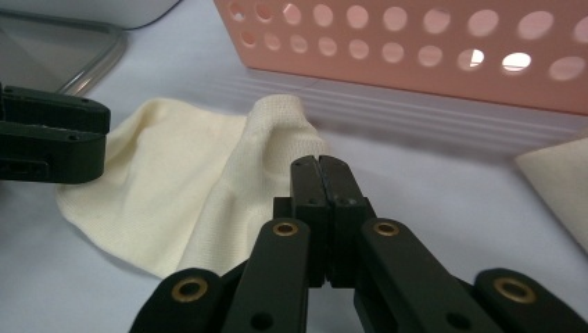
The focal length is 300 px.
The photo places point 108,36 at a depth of 234 millimeters.
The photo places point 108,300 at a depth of 114 millimeters.
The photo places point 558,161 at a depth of 108 millimeters.
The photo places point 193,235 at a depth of 102 millimeters.
